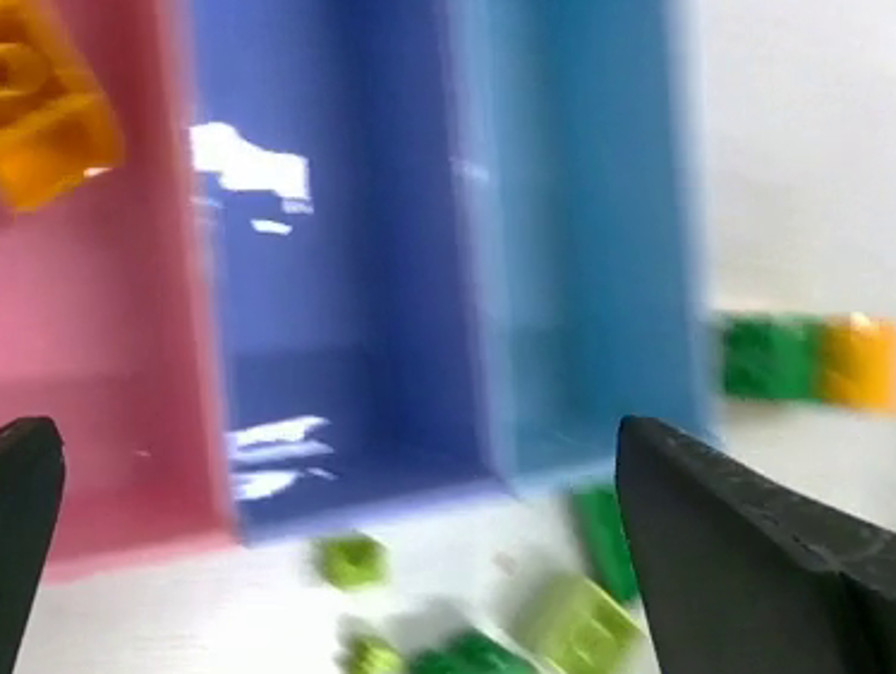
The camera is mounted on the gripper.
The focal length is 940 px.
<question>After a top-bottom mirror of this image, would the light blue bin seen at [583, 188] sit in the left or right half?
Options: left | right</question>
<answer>right</answer>
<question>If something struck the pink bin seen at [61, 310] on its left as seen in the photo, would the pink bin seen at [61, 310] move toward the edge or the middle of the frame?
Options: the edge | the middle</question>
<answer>the middle</answer>
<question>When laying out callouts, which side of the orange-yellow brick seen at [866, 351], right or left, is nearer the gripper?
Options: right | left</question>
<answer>left</answer>
